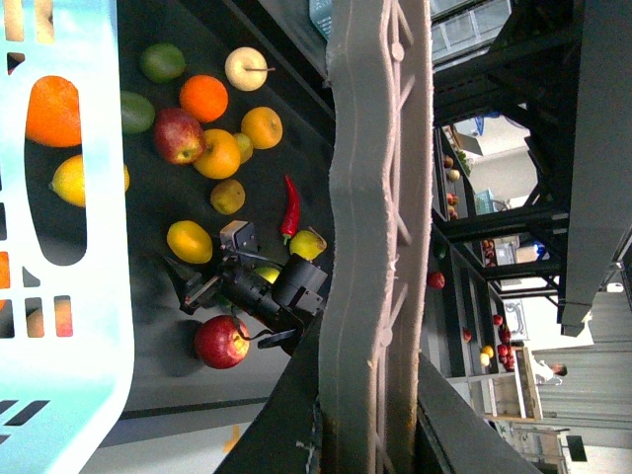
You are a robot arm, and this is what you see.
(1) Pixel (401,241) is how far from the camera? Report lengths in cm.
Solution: 7.0 cm.
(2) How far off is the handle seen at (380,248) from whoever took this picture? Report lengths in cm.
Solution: 6.5 cm.
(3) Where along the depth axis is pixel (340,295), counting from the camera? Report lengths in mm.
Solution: 66 mm.
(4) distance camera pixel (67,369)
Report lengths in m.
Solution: 0.221 m.
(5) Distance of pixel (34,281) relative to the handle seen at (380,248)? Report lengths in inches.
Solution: 10.7 in.
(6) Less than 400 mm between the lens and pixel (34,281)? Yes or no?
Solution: Yes.
